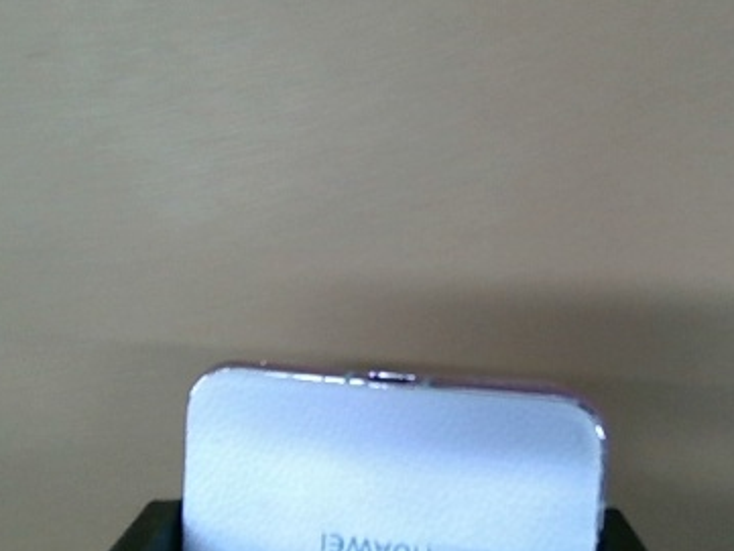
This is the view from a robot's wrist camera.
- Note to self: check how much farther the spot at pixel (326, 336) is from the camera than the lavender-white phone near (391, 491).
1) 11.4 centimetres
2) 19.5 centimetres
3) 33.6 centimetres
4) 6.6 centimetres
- 4
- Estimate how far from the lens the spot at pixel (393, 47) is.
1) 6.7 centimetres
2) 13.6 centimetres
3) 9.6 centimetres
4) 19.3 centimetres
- 4
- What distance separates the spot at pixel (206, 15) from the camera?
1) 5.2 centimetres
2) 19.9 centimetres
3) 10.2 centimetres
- 2
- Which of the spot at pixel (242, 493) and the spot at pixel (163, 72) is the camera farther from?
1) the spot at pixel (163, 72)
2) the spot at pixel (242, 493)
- 1
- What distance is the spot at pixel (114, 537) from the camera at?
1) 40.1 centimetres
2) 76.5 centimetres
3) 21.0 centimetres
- 3
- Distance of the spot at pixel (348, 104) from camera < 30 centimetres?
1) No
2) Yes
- 2
